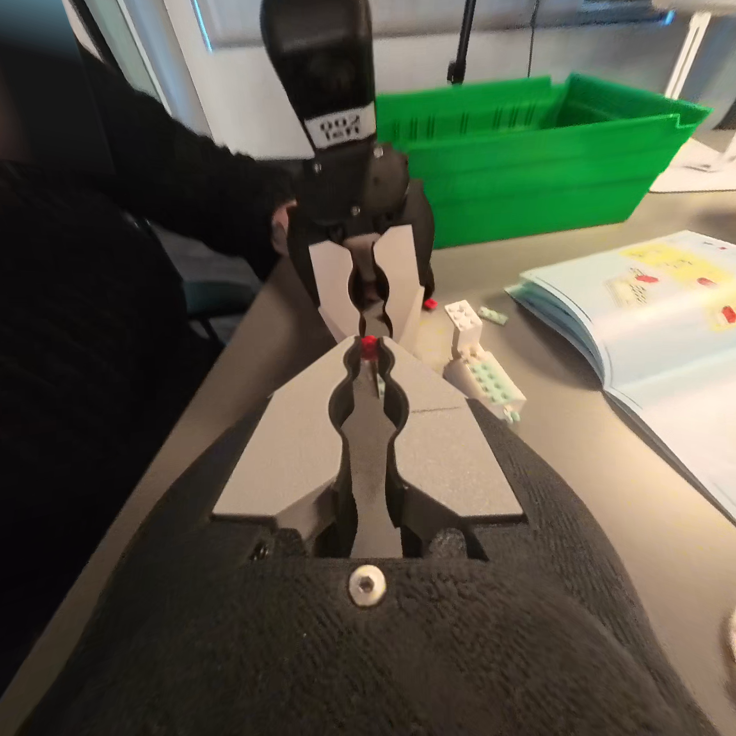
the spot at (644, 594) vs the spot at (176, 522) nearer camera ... the spot at (176, 522)
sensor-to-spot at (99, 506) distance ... 21 cm
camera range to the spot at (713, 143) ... 49 cm
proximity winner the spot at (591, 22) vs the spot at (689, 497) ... the spot at (689, 497)
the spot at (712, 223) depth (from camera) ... 34 cm
